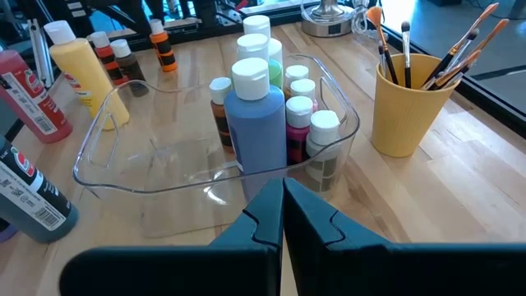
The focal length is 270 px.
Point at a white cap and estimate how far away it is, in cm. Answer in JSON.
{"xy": [249, 68], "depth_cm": 19.4}
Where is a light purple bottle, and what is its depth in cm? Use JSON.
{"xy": [255, 103], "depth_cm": 20.6}
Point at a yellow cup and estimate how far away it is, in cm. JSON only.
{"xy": [408, 107], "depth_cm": 27.7}
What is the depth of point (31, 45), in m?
0.624
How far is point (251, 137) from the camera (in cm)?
21.6
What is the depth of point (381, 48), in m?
0.294
